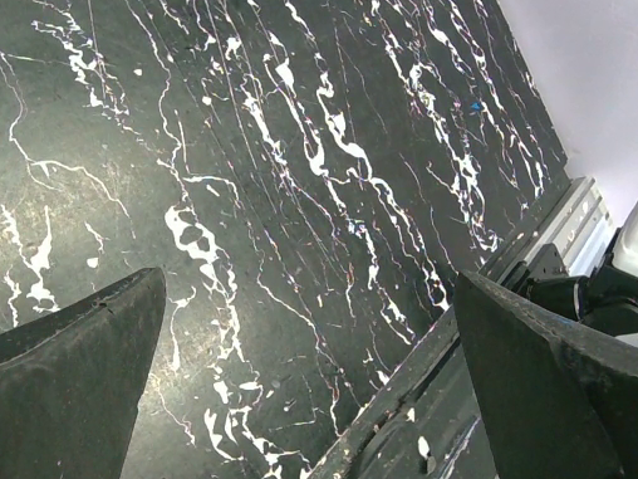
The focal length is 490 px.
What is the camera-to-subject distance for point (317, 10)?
16.80 inches

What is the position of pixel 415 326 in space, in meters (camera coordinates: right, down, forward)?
(0.084, 0.075, 0.434)

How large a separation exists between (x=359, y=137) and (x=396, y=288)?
0.14m

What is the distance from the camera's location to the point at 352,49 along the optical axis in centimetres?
44.7

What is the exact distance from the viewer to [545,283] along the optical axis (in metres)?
0.54

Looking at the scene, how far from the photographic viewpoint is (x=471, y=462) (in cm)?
44.7

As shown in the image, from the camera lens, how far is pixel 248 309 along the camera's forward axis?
33.2 centimetres

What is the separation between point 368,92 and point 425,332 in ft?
0.73

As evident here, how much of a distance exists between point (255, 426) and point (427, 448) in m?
0.18

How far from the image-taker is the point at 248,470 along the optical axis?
31.2cm

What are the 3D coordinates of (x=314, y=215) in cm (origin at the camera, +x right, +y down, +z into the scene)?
(-0.3, -1.9, 38.3)

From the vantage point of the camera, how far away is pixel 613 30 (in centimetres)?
61.1

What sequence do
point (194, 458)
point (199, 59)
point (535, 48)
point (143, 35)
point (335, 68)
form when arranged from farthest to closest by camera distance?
point (535, 48) > point (335, 68) > point (199, 59) > point (143, 35) > point (194, 458)

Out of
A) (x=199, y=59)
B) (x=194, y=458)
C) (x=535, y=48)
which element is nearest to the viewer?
(x=194, y=458)

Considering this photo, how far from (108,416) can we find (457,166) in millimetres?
468

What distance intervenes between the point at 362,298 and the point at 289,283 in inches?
2.83

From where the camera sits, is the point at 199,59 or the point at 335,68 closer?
the point at 199,59

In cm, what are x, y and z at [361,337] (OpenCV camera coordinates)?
(3.3, 7.7, 39.2)

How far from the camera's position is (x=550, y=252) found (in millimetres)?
607

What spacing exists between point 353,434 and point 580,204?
518mm

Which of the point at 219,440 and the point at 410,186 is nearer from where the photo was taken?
the point at 219,440

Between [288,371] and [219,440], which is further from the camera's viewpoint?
[288,371]

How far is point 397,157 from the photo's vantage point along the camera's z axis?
18.08 inches
